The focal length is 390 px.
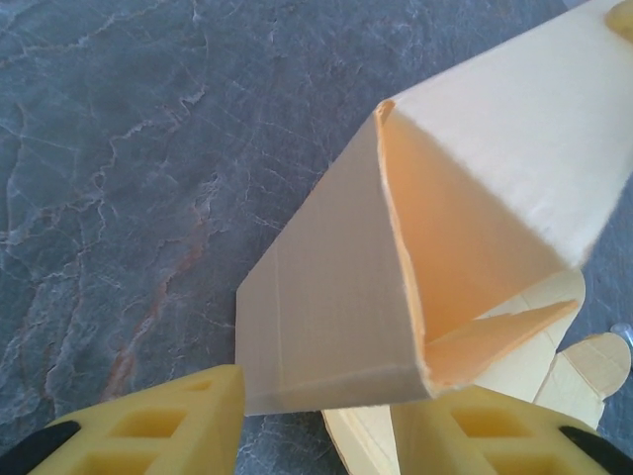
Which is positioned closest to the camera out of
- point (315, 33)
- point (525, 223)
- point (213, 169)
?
point (525, 223)

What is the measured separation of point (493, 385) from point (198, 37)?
22.6cm

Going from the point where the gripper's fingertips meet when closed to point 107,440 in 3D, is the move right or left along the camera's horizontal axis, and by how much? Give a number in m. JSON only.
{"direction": "left", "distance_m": 0.033}

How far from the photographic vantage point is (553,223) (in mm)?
61

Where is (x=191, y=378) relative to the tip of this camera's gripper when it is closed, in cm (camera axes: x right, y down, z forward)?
(-2.6, -0.5, -1.2)

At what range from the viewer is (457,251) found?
7.1cm

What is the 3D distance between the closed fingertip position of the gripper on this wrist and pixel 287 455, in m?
0.06

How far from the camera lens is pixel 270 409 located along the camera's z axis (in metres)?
0.11

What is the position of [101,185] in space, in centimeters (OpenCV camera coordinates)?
(-7.2, -1.8, 13.2)

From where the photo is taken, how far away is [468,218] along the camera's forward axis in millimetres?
66

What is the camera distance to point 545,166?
68mm

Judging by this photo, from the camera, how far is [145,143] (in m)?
0.14

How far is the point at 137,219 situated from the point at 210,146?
43 millimetres

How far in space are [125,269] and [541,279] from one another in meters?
0.12

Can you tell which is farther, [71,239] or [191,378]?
[71,239]

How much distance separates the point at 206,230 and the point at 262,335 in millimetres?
54

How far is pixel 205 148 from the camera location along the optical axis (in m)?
0.16

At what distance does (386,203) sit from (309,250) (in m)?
0.03

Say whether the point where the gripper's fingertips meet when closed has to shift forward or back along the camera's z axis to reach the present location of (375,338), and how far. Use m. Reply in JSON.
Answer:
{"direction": "back", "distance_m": 0.031}

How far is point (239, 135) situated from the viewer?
16.9cm

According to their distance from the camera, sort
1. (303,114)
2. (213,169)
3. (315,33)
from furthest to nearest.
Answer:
1. (315,33)
2. (303,114)
3. (213,169)

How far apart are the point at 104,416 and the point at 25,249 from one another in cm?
7.5

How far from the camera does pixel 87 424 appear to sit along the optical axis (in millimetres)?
64

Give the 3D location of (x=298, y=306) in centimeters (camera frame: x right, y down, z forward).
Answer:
(-0.3, 1.6, 9.2)

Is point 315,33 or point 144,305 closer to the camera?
point 144,305

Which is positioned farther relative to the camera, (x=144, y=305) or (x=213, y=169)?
(x=213, y=169)

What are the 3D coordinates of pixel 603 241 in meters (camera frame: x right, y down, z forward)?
(0.258, 0.003, 0.340)
